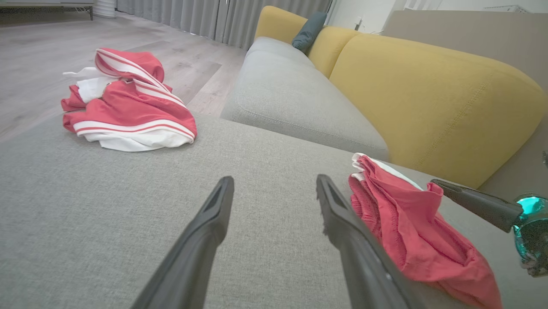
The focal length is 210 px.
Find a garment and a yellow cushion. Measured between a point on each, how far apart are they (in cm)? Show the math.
Garment: at (135, 117), depth: about 27.9 cm
Yellow cushion: at (451, 105), depth: about 57.5 cm
Gap in the image plane: about 69.9 cm
Depth gap = 57.5 - 27.9 = 29.6 cm
Distance = sqrt(gap in the image plane^2 + depth gap^2) = sqrt(69.9^2 + 29.6^2) = 75.9 cm
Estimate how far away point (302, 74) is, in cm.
106.2
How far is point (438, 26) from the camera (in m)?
1.07
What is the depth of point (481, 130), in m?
0.56
